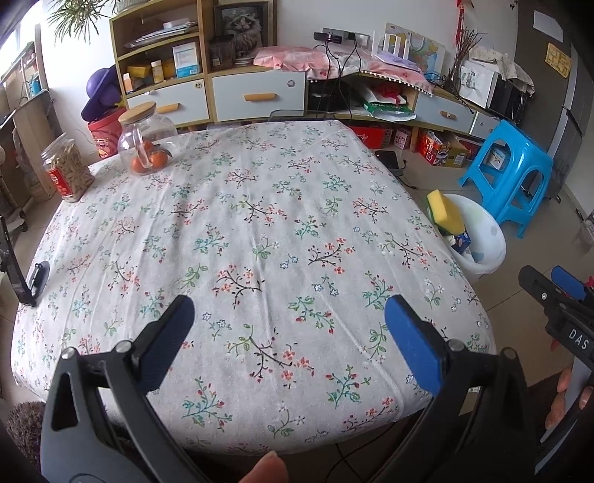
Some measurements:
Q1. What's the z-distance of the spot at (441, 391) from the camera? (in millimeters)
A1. 43 mm

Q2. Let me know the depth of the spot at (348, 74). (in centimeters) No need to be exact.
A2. 73 cm

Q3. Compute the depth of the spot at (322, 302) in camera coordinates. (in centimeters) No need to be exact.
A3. 23 cm

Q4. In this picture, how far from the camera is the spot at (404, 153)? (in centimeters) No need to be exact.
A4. 108 cm

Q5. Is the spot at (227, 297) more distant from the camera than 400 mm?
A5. no

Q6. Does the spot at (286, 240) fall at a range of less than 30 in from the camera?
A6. yes

